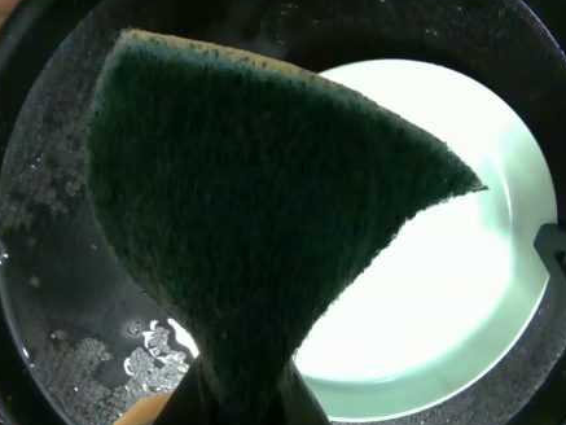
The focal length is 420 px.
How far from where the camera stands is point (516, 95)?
0.231 m

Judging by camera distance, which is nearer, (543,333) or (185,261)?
(185,261)

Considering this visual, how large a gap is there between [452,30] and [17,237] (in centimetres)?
24.0

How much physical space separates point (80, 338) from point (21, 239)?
0.202 ft

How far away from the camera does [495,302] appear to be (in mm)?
251

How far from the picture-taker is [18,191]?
0.636 ft

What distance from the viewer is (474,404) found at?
0.265 metres

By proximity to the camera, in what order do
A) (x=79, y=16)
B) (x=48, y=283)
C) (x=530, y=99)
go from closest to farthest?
(x=79, y=16)
(x=48, y=283)
(x=530, y=99)

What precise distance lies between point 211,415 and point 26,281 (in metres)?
0.177

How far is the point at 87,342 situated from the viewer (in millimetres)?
216

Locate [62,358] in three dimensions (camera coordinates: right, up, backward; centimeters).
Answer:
(-11.9, -7.9, -21.5)

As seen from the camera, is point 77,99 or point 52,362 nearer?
point 77,99

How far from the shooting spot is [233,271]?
7.3cm

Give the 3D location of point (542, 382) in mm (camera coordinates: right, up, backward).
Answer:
(157, -104, -268)

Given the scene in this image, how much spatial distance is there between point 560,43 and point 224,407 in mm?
246

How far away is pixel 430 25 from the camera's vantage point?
0.215 m

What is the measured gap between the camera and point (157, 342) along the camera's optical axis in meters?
0.224

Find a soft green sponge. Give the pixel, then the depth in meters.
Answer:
(253, 209), 0.073 meters
